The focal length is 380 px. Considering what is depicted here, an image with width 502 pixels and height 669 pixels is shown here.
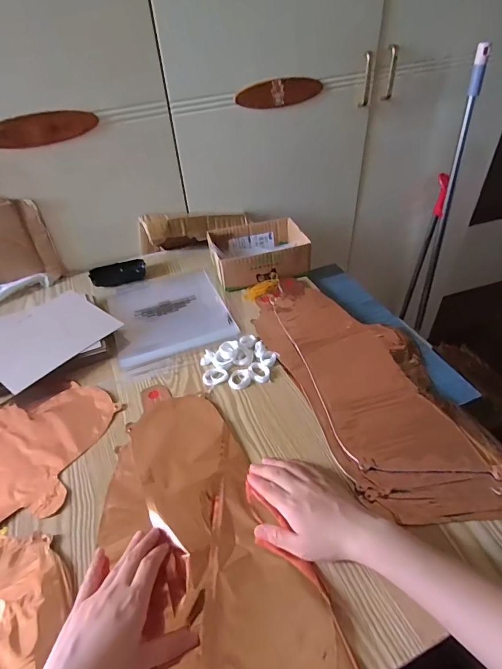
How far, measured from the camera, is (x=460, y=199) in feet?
4.51

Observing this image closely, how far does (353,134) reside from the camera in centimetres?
90.1

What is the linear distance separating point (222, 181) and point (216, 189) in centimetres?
2.4

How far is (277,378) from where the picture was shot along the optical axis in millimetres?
573

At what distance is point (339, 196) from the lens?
100.2 cm

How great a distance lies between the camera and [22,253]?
781 mm

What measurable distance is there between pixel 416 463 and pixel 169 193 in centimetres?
70.7

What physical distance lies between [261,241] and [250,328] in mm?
252

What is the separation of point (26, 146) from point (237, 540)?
74.0 centimetres

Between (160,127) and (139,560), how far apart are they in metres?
0.74

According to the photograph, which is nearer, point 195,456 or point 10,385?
point 195,456

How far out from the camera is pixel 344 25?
0.73 m

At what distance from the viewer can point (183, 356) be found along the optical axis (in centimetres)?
62.4

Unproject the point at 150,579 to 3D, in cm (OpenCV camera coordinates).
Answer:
(-9.6, 23.5, 36.2)

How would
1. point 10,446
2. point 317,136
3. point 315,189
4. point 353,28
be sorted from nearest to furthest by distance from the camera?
1. point 10,446
2. point 353,28
3. point 317,136
4. point 315,189

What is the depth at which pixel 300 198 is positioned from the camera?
953mm

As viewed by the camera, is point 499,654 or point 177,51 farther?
point 177,51

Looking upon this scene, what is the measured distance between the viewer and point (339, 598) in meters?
0.36

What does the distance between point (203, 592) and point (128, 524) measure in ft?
0.37

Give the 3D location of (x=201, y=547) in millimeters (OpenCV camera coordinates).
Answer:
(-52, 226, 402)

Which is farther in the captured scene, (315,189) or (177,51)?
(315,189)

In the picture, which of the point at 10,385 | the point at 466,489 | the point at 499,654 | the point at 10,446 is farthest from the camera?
the point at 10,385

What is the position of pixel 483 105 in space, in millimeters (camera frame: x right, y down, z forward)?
(699, -689, 1141)
